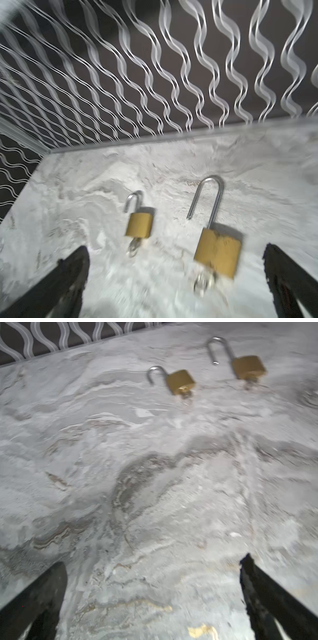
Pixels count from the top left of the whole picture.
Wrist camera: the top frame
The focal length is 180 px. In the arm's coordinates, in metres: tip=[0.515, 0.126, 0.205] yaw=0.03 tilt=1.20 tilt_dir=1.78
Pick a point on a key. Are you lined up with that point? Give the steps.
Key: at (203, 281)
Spot straight below the gripper: (237, 288)
Gap right in the picture ≈ -0.046 m
Gap up in the picture ≈ 0.008 m
Picture right, in the arm's axes = (cos(yaw), sin(yaw)) = (cos(0.03), sin(0.03)) = (1.000, 0.030)
Picture up, in the arm's axes = (-sin(yaw), cos(yaw)) = (-0.030, 1.000)
Move = gap right · picture right + gap up · picture up = -0.046 · (1.000, 0.030) + 0.008 · (-0.030, 1.000) = (-0.046, 0.007) m
New position = tip + move = (0.515, 0.126) + (-0.046, 0.007) = (0.469, 0.133) m
Distance to move = √((-0.046)² + 0.007²) = 0.047 m
Lined up (within 0.02 m)? 0.047 ≥ 0.02, so no
